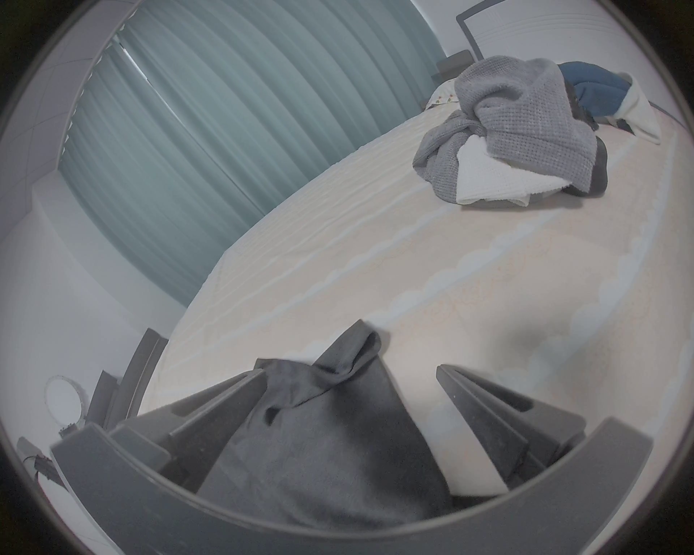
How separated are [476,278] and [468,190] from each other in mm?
80

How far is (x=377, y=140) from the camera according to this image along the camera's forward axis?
2.400ft

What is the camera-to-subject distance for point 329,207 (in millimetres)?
378

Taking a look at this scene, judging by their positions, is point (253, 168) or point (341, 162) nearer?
point (341, 162)

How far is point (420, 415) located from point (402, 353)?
0.038 metres

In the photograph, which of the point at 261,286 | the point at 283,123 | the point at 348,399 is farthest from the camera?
the point at 283,123

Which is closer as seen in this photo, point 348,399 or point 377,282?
point 348,399

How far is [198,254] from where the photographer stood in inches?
56.38

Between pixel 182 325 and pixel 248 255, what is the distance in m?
0.456

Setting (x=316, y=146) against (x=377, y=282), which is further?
(x=316, y=146)

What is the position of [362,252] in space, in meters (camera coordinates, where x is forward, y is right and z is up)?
(0.202, 0.017, 0.027)

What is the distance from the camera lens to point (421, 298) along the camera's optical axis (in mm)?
125

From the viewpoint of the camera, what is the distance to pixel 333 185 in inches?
20.58

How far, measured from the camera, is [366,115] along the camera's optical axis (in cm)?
93.4

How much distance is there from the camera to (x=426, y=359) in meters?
0.097

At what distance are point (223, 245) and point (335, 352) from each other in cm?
168.3

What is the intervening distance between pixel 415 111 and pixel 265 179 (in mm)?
1110

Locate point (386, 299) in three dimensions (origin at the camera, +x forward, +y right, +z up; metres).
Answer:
(0.142, 0.030, -0.017)

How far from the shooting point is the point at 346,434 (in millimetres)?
83

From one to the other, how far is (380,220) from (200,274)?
203.7 centimetres

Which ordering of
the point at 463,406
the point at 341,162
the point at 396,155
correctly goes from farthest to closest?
the point at 341,162 > the point at 396,155 > the point at 463,406

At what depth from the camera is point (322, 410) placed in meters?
0.100

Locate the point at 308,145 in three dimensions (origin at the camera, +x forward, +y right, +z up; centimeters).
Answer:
(102.0, -24.1, 83.2)
